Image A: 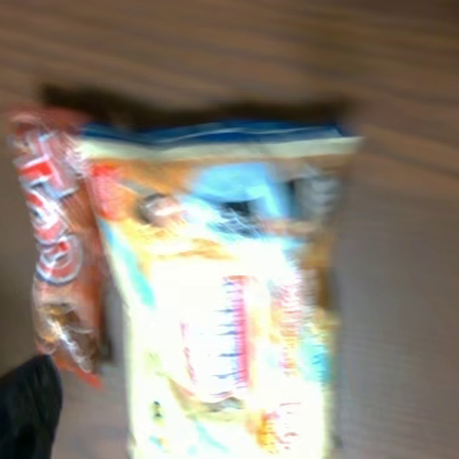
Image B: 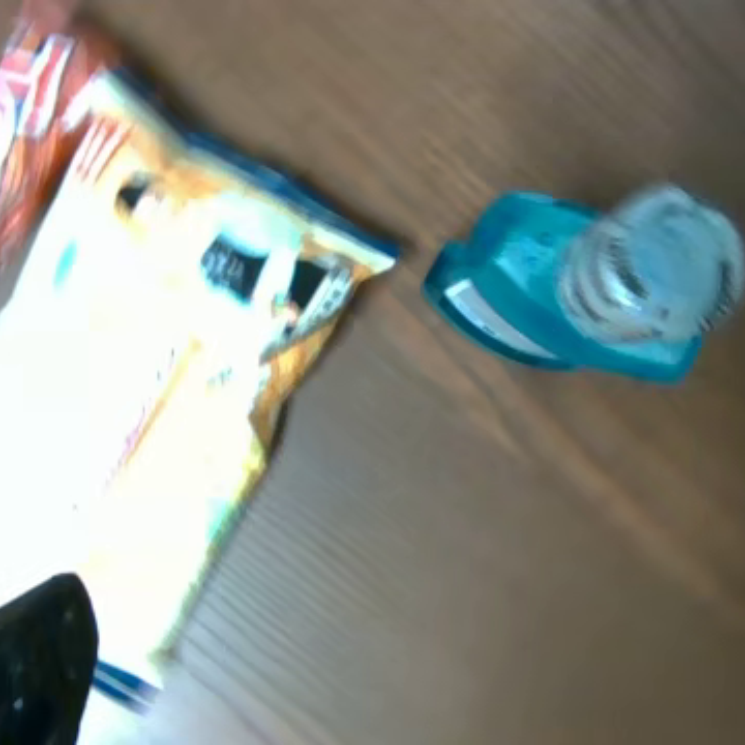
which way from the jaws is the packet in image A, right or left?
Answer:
left
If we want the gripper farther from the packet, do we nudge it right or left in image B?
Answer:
right
